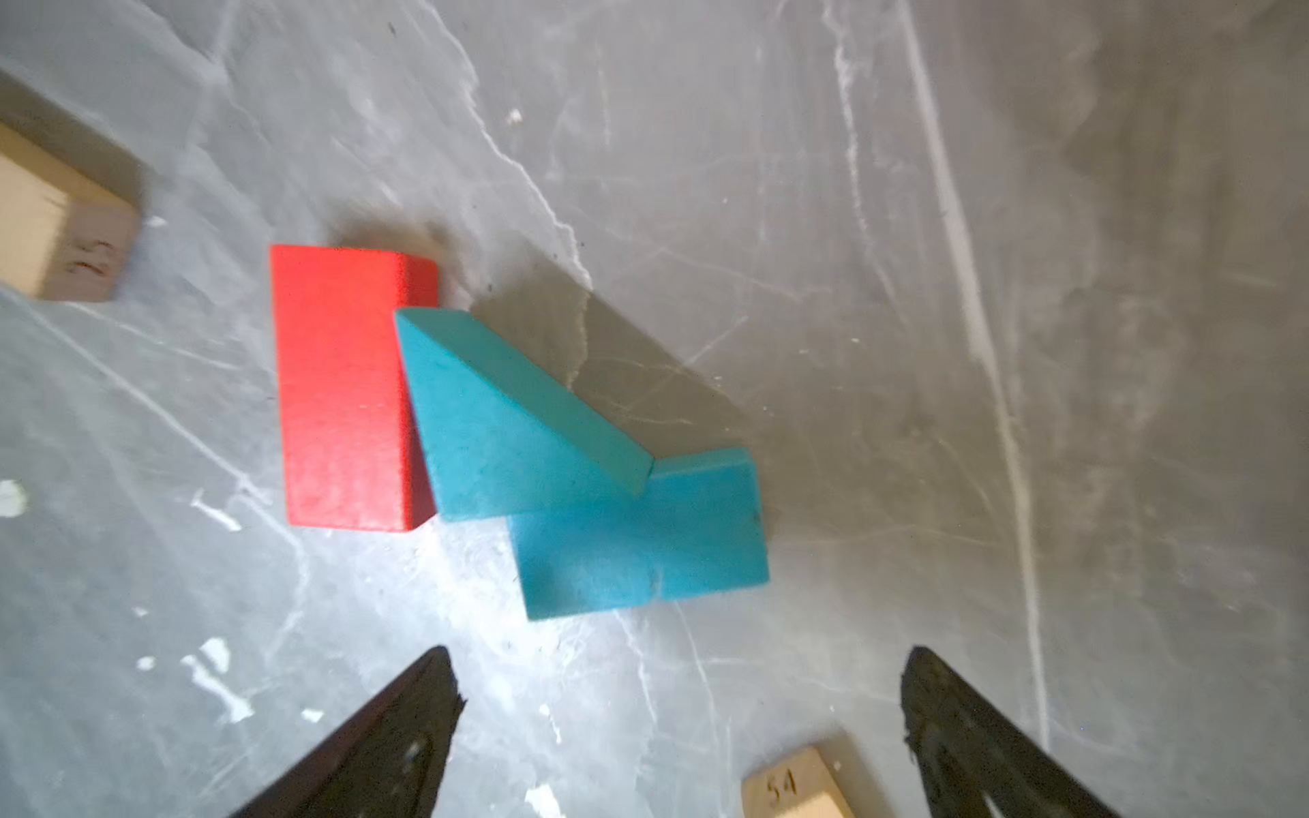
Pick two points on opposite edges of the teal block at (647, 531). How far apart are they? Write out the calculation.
Actual size ~ 5.9 cm
Edges: (515, 554), (761, 513)
Size in the image = sqrt((761 - 515)**2 + (554 - 513)**2) = 249 px
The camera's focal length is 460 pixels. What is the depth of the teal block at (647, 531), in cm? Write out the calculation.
Distance = focal length * actual size / size in the image = 460 * 5.9 / 249 = 10.9 cm
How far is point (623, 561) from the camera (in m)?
0.11
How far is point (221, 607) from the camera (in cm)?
12.9
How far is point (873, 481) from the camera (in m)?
0.12
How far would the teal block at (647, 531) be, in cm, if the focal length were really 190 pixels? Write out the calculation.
Distance = focal length * actual size / size in the image = 190 * 5.9 / 249 = 4.5 cm
